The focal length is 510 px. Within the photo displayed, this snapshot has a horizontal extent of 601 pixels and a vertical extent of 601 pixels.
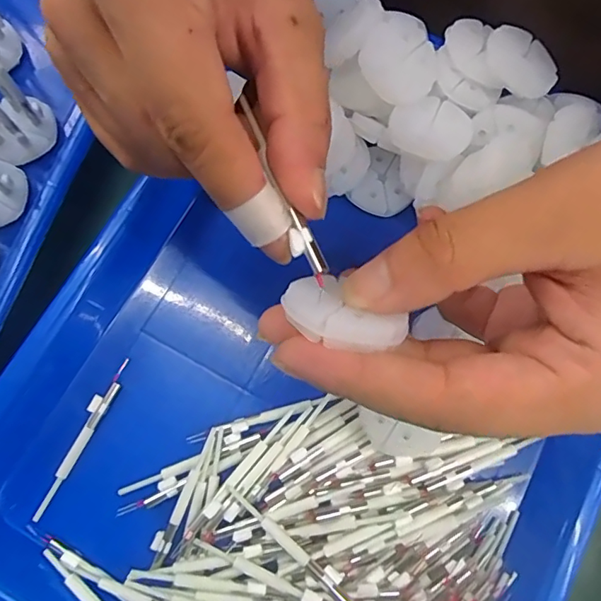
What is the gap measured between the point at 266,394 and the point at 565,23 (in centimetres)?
22.5

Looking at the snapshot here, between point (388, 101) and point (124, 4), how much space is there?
5.61 inches

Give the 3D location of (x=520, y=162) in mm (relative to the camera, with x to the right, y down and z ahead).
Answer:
(102, -64, 236)

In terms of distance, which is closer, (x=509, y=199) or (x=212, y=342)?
(x=509, y=199)

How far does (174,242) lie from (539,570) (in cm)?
22.3

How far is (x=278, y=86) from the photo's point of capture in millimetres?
154

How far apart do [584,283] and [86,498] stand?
0.714ft

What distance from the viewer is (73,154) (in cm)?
25.2

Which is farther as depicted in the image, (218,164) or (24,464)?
(24,464)

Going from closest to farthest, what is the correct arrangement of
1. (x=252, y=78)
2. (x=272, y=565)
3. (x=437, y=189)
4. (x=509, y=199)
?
(x=509, y=199)
(x=252, y=78)
(x=272, y=565)
(x=437, y=189)

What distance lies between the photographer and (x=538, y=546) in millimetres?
215

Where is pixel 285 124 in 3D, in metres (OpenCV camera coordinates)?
(-0.005, -0.052, 0.152)

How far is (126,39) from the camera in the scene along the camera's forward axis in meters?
0.136

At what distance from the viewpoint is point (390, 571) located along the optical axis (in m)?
0.205

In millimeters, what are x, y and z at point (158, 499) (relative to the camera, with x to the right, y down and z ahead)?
(-63, 89, 228)

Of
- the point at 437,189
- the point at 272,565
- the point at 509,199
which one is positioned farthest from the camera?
the point at 437,189

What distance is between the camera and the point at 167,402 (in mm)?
248

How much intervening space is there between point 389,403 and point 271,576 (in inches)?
4.70

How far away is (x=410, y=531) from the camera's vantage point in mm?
211

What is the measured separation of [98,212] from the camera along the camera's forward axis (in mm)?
283

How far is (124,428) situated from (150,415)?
0.013 m

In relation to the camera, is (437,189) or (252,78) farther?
(437,189)

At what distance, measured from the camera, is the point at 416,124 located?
23.8cm
